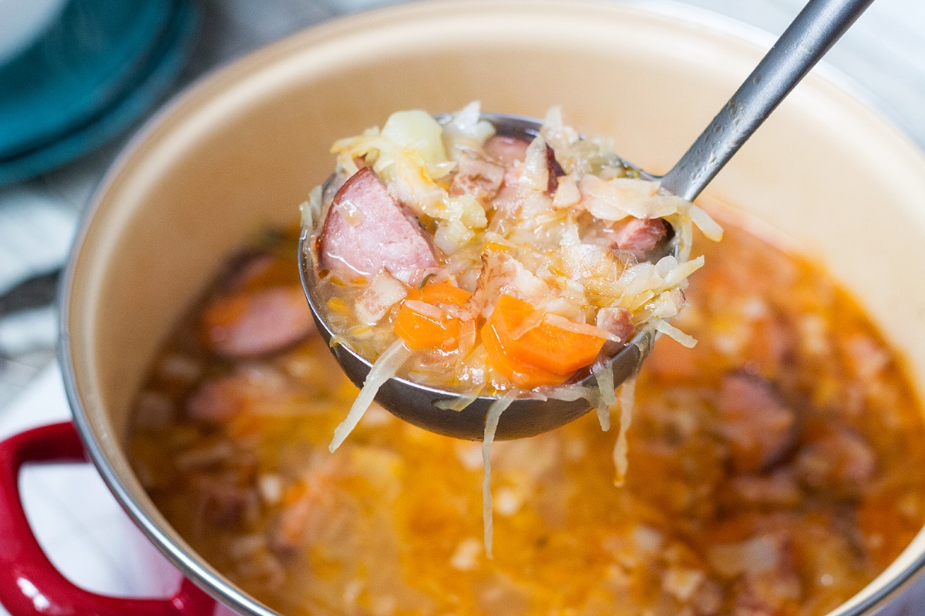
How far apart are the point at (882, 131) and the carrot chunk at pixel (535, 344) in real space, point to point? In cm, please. 18.5
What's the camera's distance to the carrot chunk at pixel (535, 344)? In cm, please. 26.0
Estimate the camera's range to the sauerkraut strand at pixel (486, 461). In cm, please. 27.4
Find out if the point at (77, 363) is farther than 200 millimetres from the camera Yes.
